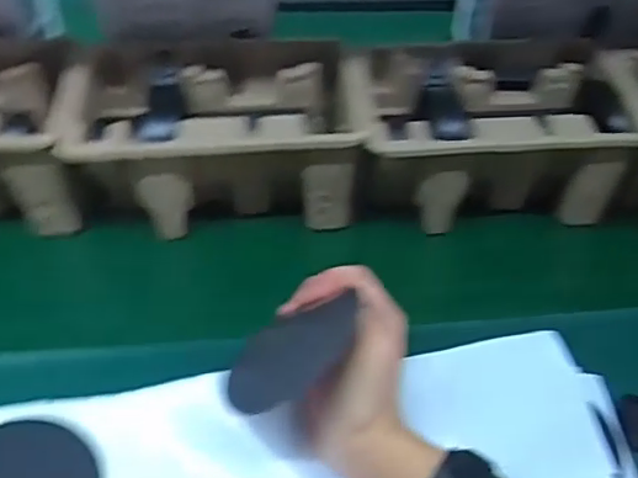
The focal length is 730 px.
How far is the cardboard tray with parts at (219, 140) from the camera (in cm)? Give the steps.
Edges: (54, 146), (363, 134)
Real span ≈ 26.1 cm
Span in pixels = √((363 - 54)² + (146 - 134)²) = 309 px
Distance from the camera = focal length · real span / span in pixels = 730 · 26.1 / 309 = 61.7 cm
